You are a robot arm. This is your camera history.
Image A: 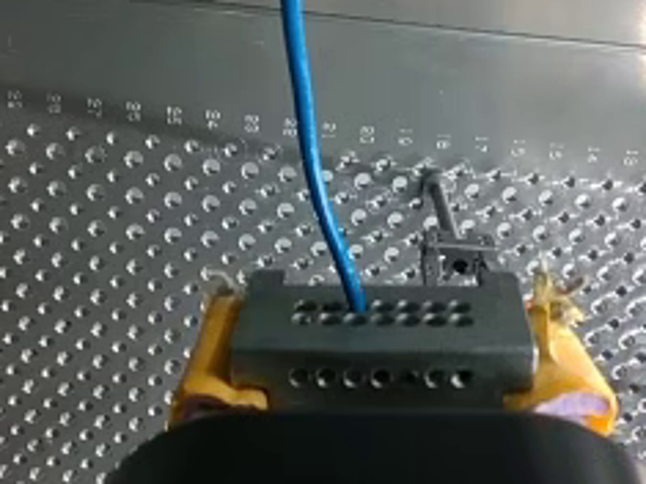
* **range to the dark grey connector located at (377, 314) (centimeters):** 11.9
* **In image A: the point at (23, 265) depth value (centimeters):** 46.5
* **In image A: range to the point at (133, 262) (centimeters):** 46.3
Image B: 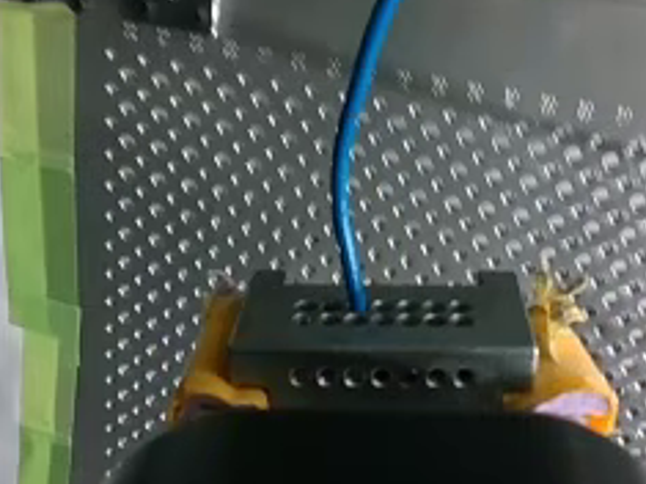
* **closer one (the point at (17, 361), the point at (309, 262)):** point at (309, 262)
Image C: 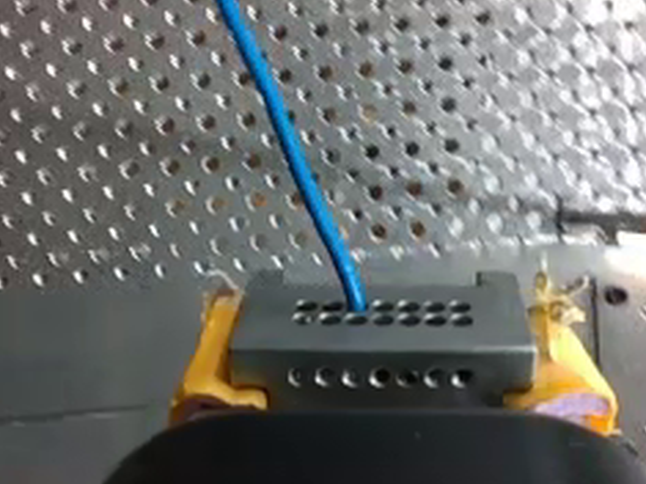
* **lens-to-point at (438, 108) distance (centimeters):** 41.0
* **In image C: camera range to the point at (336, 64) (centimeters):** 41.1
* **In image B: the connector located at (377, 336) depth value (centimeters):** 11.4
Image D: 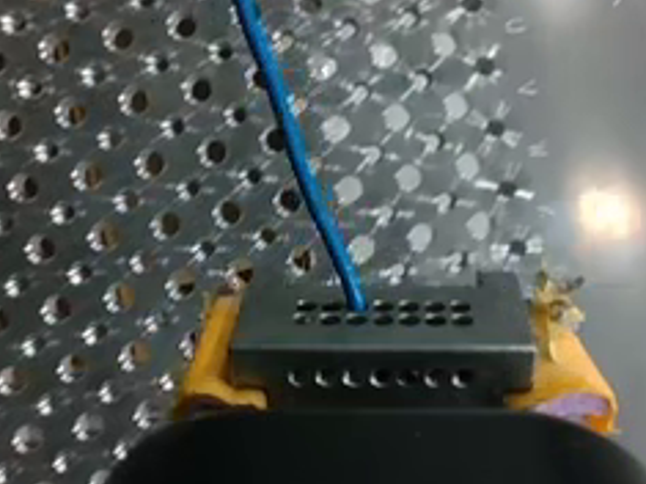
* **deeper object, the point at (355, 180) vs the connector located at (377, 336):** point at (355, 180)
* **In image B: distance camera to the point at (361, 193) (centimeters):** 48.3
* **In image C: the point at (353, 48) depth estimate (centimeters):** 41.0
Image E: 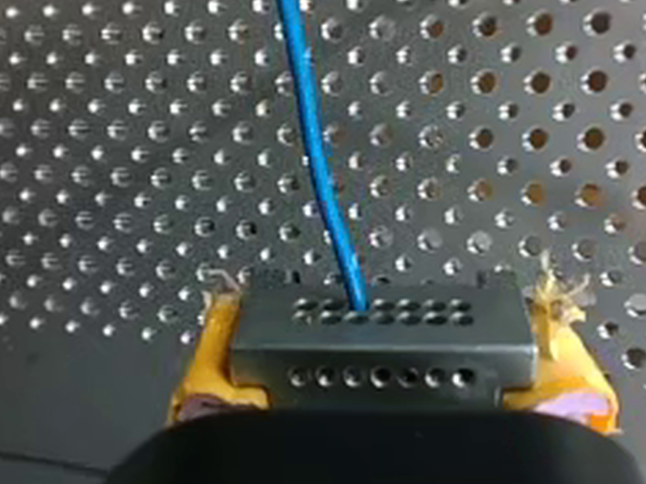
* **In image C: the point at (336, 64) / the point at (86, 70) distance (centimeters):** 12.2
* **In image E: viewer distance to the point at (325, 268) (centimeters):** 34.1
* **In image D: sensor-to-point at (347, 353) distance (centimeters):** 11.1
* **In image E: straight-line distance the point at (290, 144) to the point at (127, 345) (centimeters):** 12.3
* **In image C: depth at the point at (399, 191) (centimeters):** 41.3
